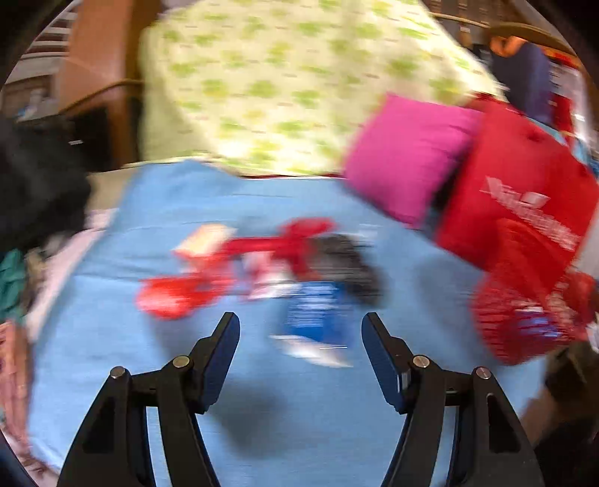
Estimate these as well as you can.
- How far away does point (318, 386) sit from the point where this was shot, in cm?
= 19.7
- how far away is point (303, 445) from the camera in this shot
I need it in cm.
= 14.7
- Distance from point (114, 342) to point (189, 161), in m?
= 0.536
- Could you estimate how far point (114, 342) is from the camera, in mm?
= 201
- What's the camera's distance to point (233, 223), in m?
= 0.440
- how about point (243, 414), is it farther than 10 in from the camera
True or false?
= False
